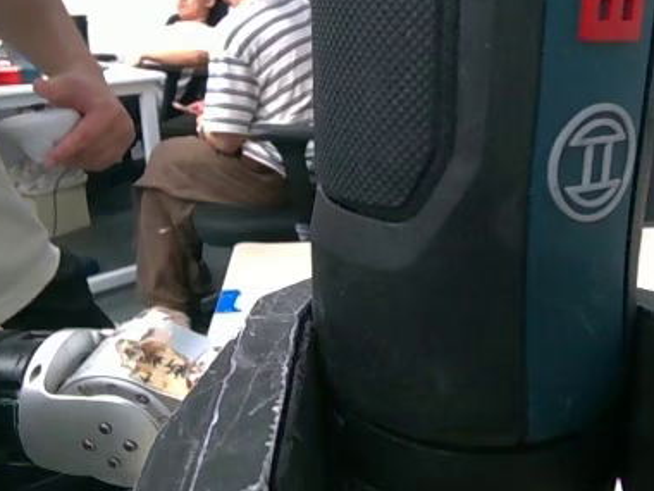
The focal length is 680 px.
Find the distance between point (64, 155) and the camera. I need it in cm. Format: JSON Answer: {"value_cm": 61.4}
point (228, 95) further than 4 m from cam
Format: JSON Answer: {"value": false}
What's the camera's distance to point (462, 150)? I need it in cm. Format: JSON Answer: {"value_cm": 6.0}
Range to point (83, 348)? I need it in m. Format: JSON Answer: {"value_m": 0.276}
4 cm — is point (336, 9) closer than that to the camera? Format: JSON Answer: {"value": false}
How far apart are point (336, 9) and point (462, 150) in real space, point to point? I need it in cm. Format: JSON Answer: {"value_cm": 1.8}
